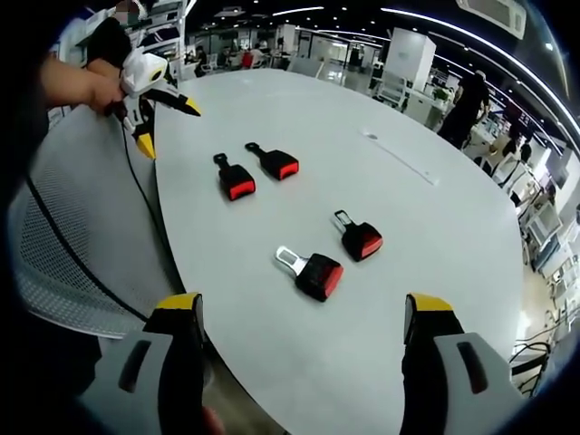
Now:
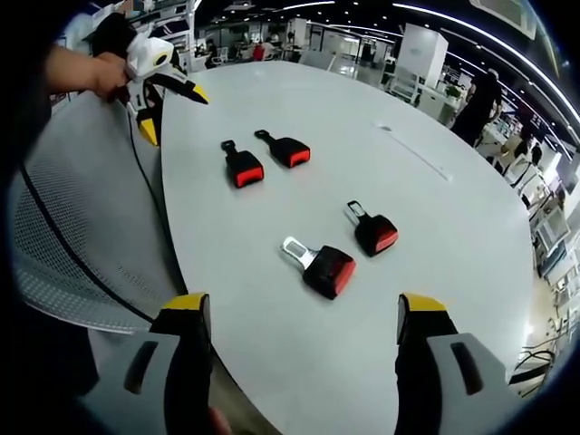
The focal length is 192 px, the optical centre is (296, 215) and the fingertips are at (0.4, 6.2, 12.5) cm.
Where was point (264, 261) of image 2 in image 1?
[257, 269]
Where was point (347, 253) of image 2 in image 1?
[335, 259]
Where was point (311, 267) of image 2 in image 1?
[302, 273]
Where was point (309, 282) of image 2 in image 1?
[301, 287]
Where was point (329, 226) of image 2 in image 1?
[317, 234]
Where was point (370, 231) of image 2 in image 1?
[356, 239]
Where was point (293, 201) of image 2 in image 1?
[283, 212]
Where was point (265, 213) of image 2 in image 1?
[258, 224]
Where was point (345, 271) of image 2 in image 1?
[333, 276]
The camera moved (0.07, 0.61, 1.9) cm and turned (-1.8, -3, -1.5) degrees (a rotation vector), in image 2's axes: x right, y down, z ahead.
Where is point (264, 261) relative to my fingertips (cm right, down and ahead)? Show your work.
Same point in image 1: (257, 269)
Lens distortion: small
Without the rotation = (257, 269) rotated by (1.8, 3, 1.5) degrees = (266, 261)
Shift in x = 266 - 264 = 2 px, too small to triangulate
Depth ~ 22.5 cm
Right of the camera ~ -3.9 cm
Down from the camera ~ 5.5 cm
From the fingertips = (right, down, depth) - fingertips = (-3.9, 5.5, 22.5) - (0.4, 6.2, 12.5) = (-4.3, -0.7, 10.0) cm
If I closed now, would that point be between the fingertips? no
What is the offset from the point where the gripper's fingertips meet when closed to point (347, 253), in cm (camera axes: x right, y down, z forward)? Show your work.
Same point in image 1: (335, 259)
Lens distortion: small
Without the rotation = (335, 259) rotated by (1.8, 3, 1.5) degrees = (344, 254)
Shift in x = 344 - 347 = -3 px, too small to triangulate
Depth ~ 24.4 cm
Right of the camera ~ 6.7 cm
Down from the camera ~ 5.0 cm
From the fingertips = (right, down, depth) - fingertips = (6.7, 5.0, 24.4) - (0.4, 6.2, 12.5) = (6.3, -1.2, 11.9) cm
If I closed now, would that point be between the fingertips? no
